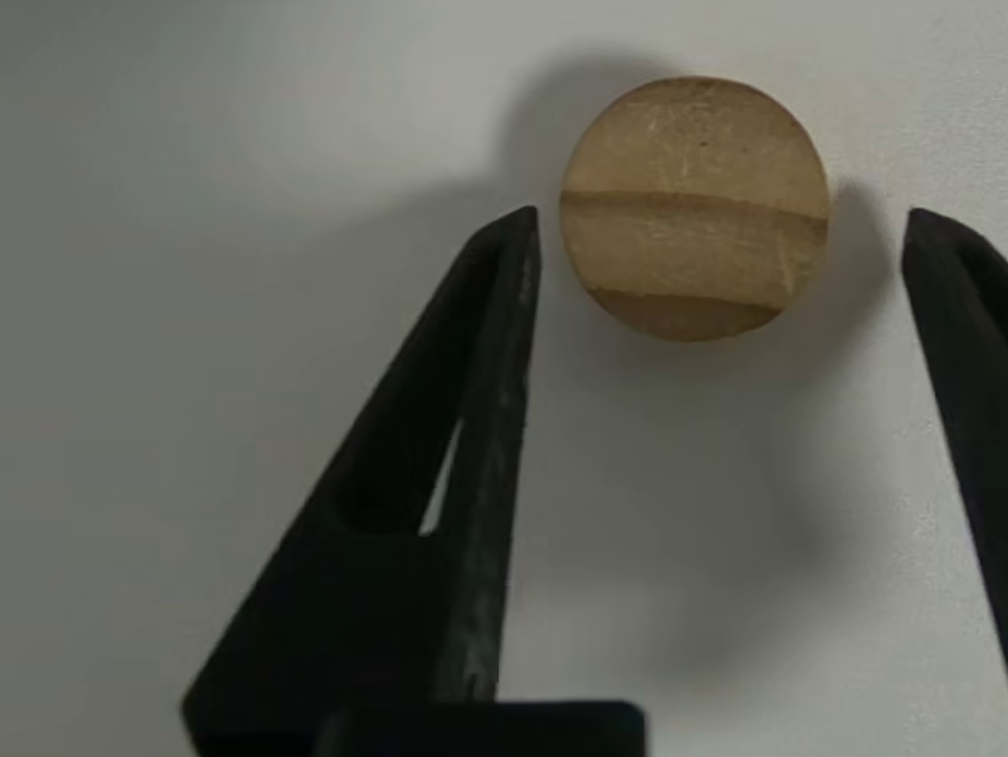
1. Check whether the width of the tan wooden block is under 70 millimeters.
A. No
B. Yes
B
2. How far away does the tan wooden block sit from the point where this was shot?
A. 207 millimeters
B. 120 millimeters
B
